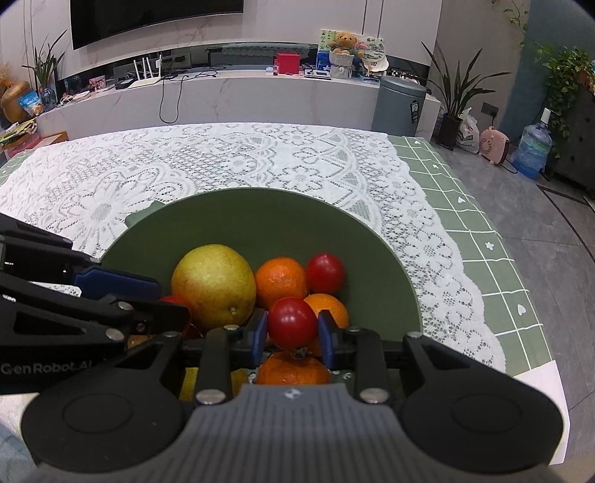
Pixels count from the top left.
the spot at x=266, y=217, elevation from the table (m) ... 0.065
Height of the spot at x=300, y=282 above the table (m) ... 0.039
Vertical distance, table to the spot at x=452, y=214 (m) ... 0.000
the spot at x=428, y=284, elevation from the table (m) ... 0.000
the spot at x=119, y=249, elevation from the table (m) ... 0.078
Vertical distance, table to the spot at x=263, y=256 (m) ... 0.034
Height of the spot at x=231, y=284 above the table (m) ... 0.058
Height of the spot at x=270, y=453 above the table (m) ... 0.151
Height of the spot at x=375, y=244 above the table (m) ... 0.078
